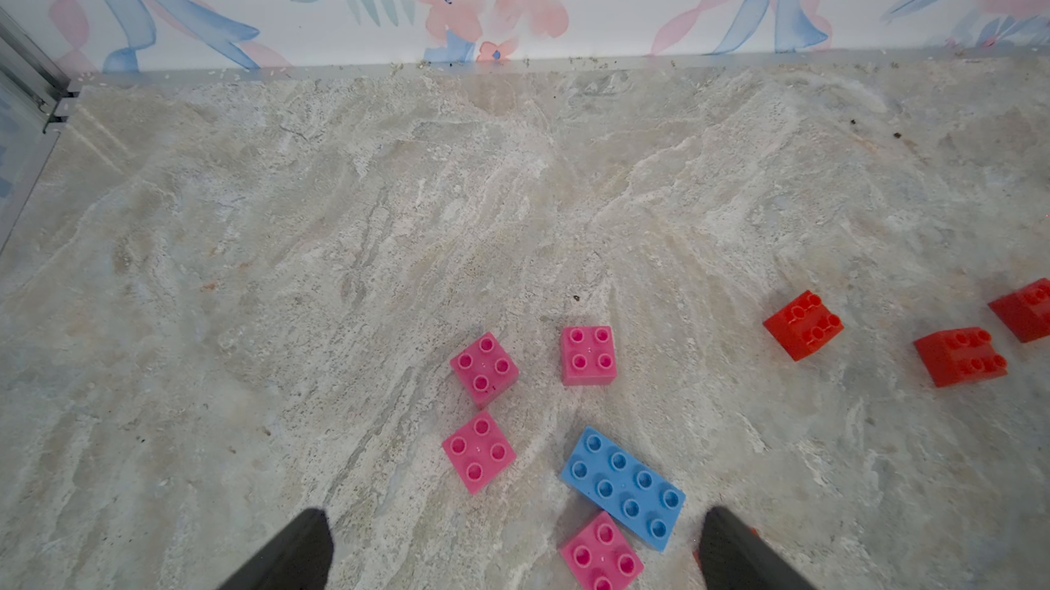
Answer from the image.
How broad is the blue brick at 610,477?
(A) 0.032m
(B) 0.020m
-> A
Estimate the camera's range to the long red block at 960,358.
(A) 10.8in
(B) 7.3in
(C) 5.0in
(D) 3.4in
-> A
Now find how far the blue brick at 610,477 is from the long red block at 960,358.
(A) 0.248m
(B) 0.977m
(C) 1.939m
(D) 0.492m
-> A
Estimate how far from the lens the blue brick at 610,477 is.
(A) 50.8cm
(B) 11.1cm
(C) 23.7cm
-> C
